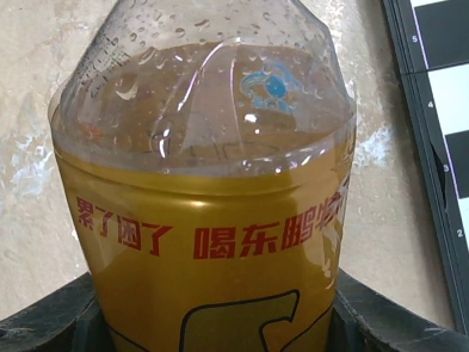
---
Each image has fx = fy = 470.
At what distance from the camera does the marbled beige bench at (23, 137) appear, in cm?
27.7
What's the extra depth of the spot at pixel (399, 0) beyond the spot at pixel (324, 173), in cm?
18.8
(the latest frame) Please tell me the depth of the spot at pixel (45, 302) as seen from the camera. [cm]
9.1
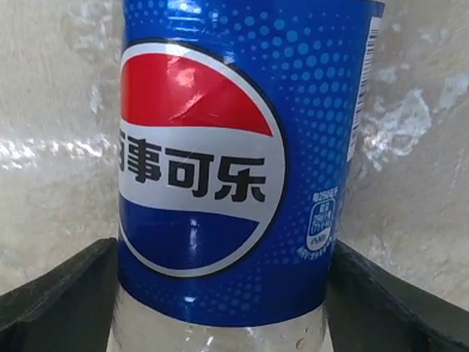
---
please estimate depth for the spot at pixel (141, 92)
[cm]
10.6
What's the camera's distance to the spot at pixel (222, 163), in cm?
10.5
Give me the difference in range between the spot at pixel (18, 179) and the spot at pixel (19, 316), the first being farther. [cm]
8.7
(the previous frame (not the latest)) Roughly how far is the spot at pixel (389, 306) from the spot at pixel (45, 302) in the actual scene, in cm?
6.7
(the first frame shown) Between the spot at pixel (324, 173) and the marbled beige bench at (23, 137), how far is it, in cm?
24.8
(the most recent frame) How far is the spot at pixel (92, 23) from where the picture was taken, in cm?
14.6
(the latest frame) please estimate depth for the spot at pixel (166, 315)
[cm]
12.2
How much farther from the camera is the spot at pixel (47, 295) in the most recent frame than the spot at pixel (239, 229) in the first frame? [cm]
2.5
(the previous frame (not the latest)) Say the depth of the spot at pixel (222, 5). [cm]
7.3
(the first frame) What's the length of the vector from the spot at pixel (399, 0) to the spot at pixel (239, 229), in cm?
23.7
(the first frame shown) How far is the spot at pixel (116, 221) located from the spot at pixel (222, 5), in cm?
3.7
